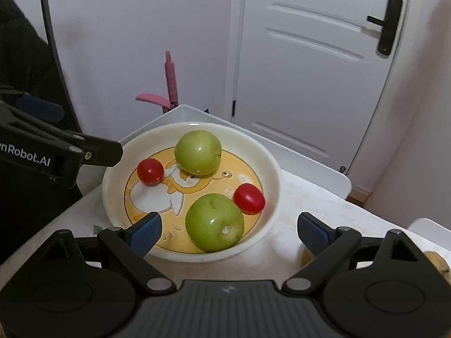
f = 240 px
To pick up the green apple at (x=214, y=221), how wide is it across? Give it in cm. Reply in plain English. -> The true width of the green apple at (x=214, y=221) is 5.0cm.
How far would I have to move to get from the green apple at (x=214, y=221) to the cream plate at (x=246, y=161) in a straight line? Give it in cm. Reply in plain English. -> The Euclidean distance from the green apple at (x=214, y=221) to the cream plate at (x=246, y=161) measures 13.3cm.
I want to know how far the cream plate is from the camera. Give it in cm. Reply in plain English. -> In this image, the depth of the cream plate is roughly 31.1cm.
